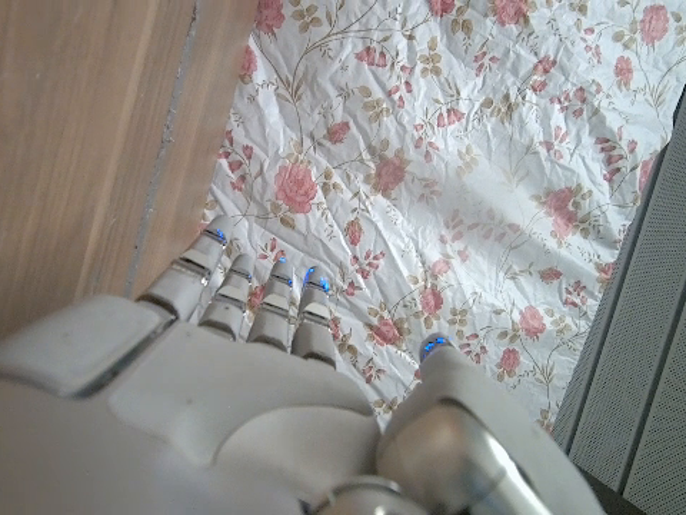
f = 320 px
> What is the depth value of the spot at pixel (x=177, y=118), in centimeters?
Maybe 29.4 centimeters.
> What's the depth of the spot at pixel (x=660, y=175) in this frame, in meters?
1.442 meters.
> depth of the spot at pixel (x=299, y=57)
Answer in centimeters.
I'd estimate 54.7 centimeters.
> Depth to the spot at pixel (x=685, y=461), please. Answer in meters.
The camera is 1.148 meters from the spot at pixel (x=685, y=461).
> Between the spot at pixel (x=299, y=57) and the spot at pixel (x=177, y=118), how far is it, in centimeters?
roughly 32.6 centimeters
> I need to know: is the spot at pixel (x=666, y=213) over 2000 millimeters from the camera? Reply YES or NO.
NO
